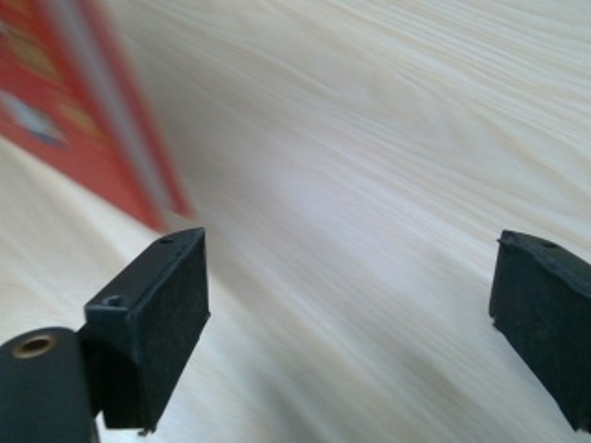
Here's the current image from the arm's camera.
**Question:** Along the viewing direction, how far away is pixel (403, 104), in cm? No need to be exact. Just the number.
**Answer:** 19

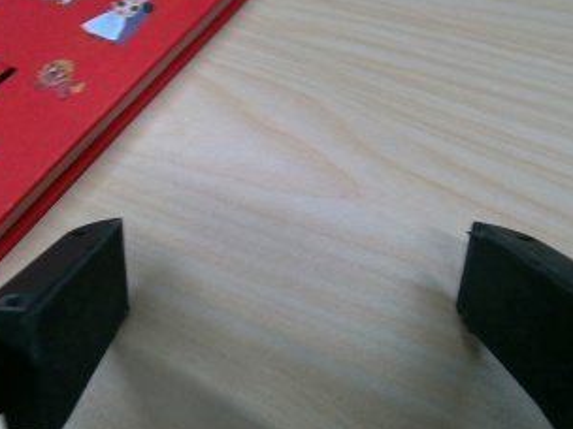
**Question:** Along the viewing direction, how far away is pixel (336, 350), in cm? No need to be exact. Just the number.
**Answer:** 10

